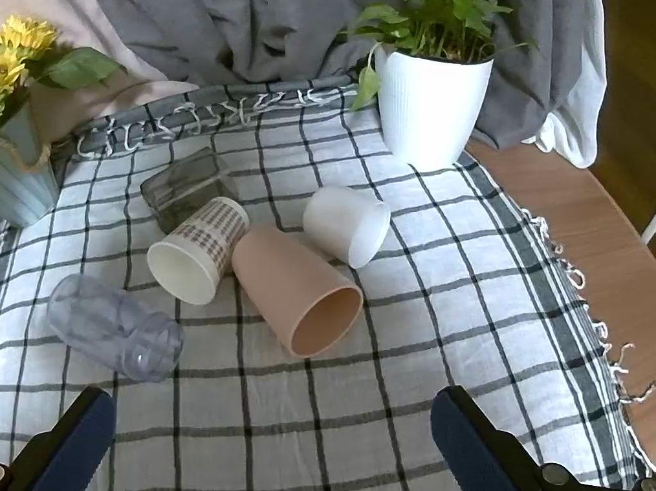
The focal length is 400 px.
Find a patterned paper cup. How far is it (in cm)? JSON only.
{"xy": [199, 250], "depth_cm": 33.8}
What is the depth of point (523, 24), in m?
0.339
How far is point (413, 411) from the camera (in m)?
0.295
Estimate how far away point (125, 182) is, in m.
0.516
